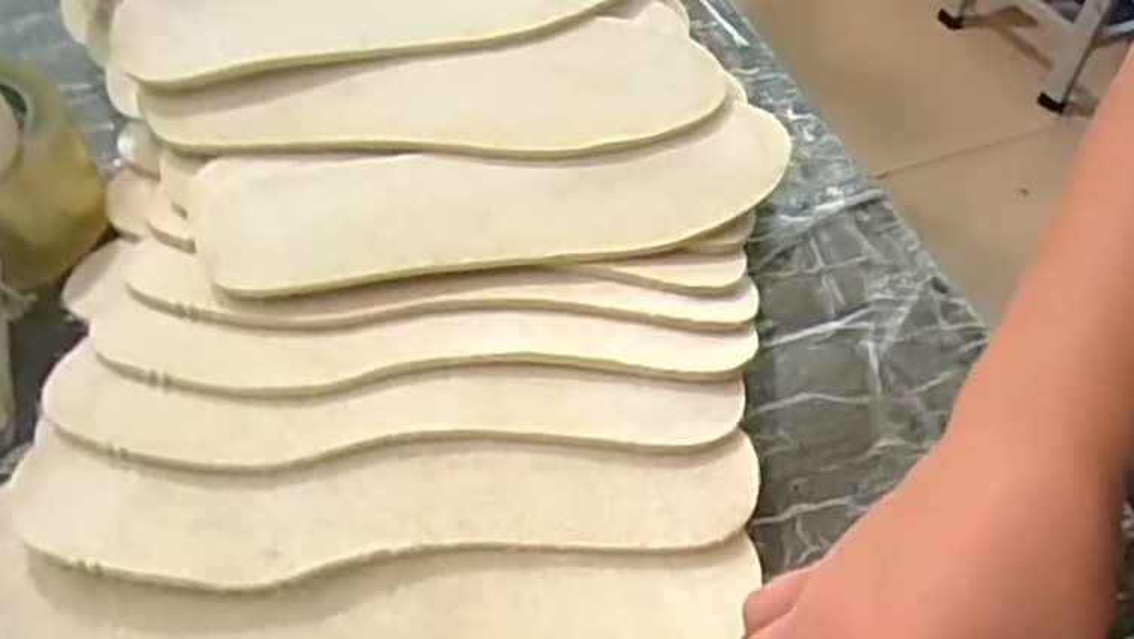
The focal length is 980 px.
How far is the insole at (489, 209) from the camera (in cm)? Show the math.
Endpoints: (190, 232), (787, 167)
Real span ≈ 26.8 cm
Apparent span = √((787 − 190)² + (232 − 167)²) = 601 px
Distance from the camera = focal length × real span / apparent span = 980 × 26.8 / 601 = 43.7 cm
